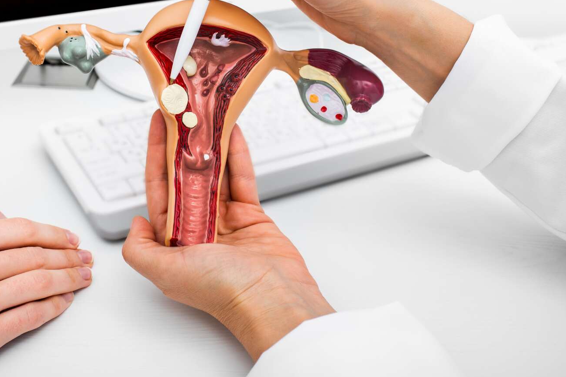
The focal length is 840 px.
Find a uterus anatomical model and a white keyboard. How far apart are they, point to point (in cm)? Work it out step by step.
Uterus anatomical model: at (210, 93), depth: about 52.2 cm
White keyboard: at (267, 135), depth: about 62.0 cm
Difference in the image plane: about 5.0 cm
Depth difference = 62.0 - 52.2 = 9.8 cm
Distance = sqrt(difference in the image plane^2 + depth difference^2) = sqrt(5.0^2 + 9.8^2) = 11.0 cm
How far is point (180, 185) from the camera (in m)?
0.518
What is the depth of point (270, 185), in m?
0.584
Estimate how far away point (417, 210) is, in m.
0.579
